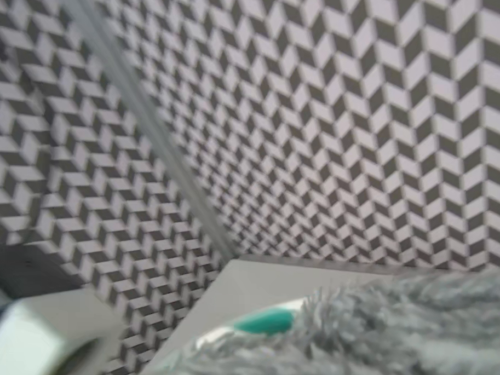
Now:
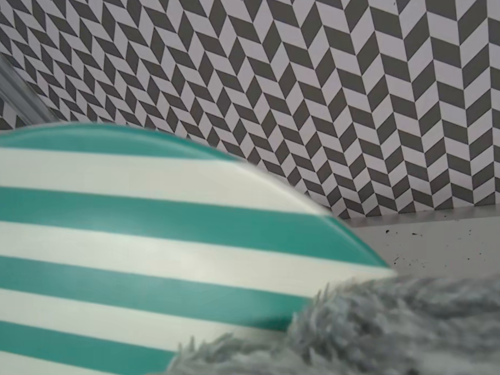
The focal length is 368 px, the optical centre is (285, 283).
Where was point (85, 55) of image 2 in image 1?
[214, 82]
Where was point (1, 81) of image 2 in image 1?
[124, 94]
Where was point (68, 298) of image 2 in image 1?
out of view
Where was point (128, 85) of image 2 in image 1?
[250, 115]
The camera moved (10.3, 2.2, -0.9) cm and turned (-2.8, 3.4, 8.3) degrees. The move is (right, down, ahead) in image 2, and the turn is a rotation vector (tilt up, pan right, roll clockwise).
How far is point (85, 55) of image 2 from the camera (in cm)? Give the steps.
Match in image 1: (214, 82)
Lens distortion: small, but non-square pixels can throw off triangulation
Depth by eye ≈ 48.4 cm
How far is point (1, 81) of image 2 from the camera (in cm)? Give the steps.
Match in image 1: (124, 94)
Lens distortion: small, but non-square pixels can throw off triangulation
Depth by eye ≈ 54.6 cm
